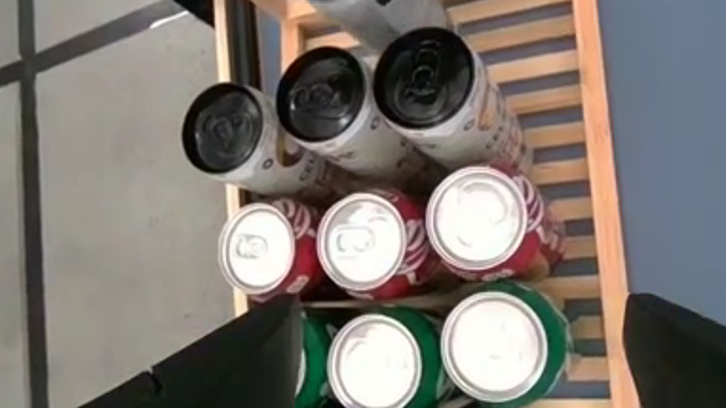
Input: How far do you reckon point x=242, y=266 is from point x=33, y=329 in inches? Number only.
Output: 58.3
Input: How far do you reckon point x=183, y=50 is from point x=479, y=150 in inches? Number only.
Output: 53.4
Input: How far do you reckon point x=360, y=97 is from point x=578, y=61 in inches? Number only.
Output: 7.0
